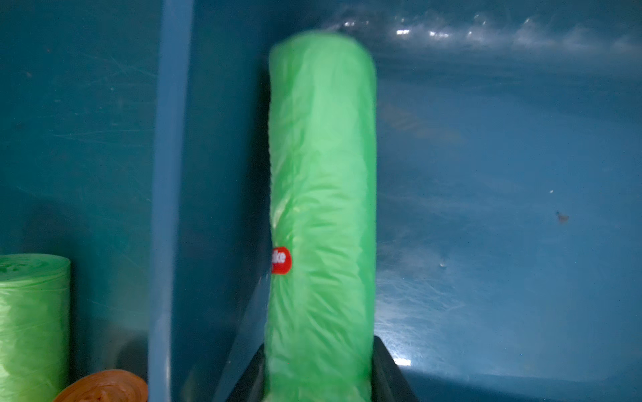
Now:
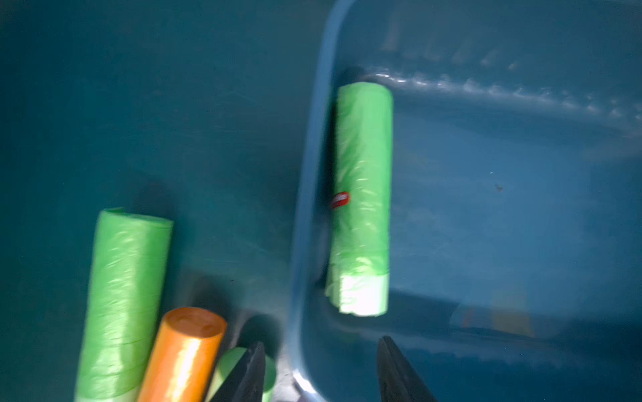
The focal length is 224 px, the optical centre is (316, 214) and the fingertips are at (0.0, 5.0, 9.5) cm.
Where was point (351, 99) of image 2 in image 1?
[293, 68]
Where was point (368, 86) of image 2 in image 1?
[323, 42]
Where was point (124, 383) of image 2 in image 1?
out of view
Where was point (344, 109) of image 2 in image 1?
[281, 87]
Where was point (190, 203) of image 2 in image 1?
[93, 235]
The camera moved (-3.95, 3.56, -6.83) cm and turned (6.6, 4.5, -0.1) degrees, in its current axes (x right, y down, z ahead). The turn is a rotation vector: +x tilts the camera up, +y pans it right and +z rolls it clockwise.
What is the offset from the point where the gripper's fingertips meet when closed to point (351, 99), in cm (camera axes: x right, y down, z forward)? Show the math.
Same point in image 1: (293, 68)
Lens distortion: small
With the camera's turn undone = (293, 68) rotated by (-6.6, -4.5, 0.1) degrees = (277, 101)
Shift in x = 277 - 351 = -74 px
Pixels from centre = 277 - 316 = -39 px
Depth = (focal length × move right - pixels from centre × move ahead) / shift = (224 × (-3.95) - (-39) × (-6.83)) / (-74) = (-884.8 - 266.37) / (-74) = -1151.17 / (-74) = 15.6 cm
Right of the camera ≈ 2.4 cm
Down from the camera ≈ -7.4 cm
Offset = (right, down, depth) - fingertips = (2.4, -7.4, 15.6) - (0.0, 5.0, 9.5) = (2.4, -12.4, 6.1) cm
Between the fingers? no
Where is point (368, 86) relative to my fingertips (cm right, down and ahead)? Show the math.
Same point in image 1: (323, 42)
Lens distortion: small
With the camera's turn undone = (323, 42) rotated by (-6.6, -4.5, 0.1) degrees = (306, 80)
Shift in x = 306 - 368 = -62 px
Pixels from centre = 306 - 316 = -10 px
Depth = (focal length × move right - pixels from centre × move ahead) / shift = (224 × (-3.95) - (-10) × (-6.83)) / (-62) = (-884.8 - 68.3) / (-62) = -953.1 / (-62) = 15.4 cm
Right of the camera ≈ 3.5 cm
Down from the camera ≈ -8.3 cm
Offset = (right, down, depth) - fingertips = (3.5, -8.3, 15.4) - (0.0, 5.0, 9.5) = (3.5, -13.3, 5.9) cm
Between the fingers? no
